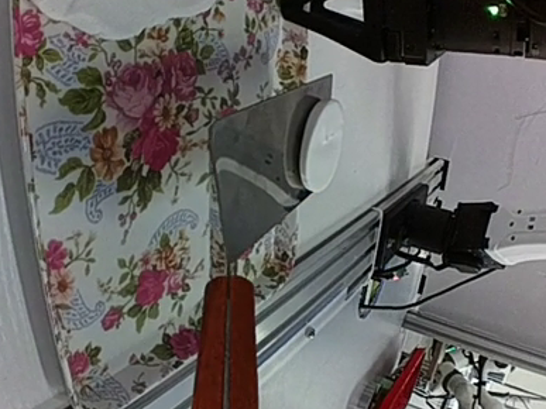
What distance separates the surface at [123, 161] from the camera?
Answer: approximately 22.0 cm
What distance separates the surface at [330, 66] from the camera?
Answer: approximately 38.7 cm
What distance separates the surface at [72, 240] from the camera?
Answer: approximately 20.4 cm
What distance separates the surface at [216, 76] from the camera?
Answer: approximately 26.2 cm
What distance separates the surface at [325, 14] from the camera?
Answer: approximately 31.1 cm
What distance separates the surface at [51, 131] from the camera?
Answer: approximately 18.1 cm
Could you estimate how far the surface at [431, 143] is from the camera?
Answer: approximately 78.4 cm
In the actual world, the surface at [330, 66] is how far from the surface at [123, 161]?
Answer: approximately 22.6 cm
